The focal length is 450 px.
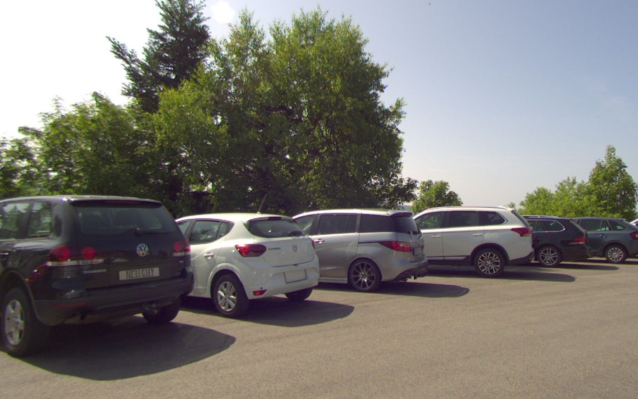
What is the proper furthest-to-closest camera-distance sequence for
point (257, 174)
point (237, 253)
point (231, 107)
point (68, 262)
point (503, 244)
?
point (257, 174)
point (231, 107)
point (503, 244)
point (237, 253)
point (68, 262)

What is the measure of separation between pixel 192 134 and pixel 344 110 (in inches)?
189

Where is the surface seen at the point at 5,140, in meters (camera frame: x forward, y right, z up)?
(11.95, -8.11, 1.46)

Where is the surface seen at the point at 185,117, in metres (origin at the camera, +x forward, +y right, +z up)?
(12.79, -3.73, 2.20)

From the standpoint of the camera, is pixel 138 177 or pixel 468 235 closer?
pixel 468 235

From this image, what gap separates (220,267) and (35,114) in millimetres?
7469

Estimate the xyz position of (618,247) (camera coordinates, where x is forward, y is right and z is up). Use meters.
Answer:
(13.61, 9.34, -1.43)

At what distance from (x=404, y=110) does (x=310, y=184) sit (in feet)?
15.7

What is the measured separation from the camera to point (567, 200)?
2203 centimetres

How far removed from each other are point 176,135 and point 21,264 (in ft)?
26.8

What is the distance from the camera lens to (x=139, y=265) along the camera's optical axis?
16.7 ft

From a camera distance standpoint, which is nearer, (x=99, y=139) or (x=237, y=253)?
(x=237, y=253)

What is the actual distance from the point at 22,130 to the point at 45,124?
38.8 inches

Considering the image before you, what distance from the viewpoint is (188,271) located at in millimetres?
5855

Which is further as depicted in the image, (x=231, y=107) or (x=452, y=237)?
(x=231, y=107)

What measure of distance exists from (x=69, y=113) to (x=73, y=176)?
1.54m

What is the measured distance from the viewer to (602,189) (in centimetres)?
2247

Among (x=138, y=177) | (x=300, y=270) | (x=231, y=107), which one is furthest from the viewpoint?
(x=231, y=107)

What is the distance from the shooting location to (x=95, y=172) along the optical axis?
420 inches

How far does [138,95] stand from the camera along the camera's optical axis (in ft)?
49.6

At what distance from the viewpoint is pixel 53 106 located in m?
11.8

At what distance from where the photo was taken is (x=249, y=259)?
21.1 feet

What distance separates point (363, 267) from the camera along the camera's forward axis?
8976 mm
